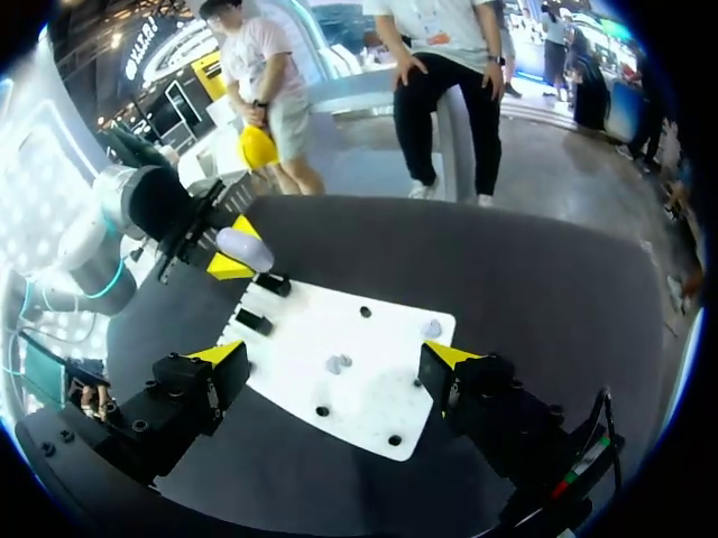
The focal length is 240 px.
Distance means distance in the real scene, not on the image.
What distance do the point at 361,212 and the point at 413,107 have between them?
55.3 cm

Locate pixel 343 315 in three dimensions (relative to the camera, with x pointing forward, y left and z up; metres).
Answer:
(0.274, 0.001, -0.062)

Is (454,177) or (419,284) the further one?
(454,177)

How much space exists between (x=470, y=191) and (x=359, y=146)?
1229 millimetres

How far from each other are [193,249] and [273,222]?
0.235 metres

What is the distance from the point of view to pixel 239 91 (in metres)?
0.869

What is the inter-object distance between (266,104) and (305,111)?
0.192m

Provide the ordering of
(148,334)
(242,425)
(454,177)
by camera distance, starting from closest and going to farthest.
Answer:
(242,425) → (148,334) → (454,177)

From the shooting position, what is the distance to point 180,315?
381 millimetres

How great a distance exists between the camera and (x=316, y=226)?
0.394 meters

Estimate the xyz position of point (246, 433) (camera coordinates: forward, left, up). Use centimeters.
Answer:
(21.9, 12.2, -21.2)

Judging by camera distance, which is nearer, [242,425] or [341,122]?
[242,425]

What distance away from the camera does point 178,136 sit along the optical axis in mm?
3632

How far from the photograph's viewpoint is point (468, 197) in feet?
3.811

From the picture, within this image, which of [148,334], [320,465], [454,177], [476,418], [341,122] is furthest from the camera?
[341,122]

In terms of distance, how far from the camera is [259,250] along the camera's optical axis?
193mm

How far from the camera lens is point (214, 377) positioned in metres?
0.071

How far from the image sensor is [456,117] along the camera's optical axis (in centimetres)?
75.4

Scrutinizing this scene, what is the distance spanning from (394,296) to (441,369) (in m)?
0.193

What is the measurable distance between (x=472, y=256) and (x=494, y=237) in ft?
0.149

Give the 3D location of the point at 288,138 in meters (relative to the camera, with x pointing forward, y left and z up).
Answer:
(0.984, 0.263, 0.582)

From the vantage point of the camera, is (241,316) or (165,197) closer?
(165,197)

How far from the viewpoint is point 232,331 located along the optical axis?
1.031 feet
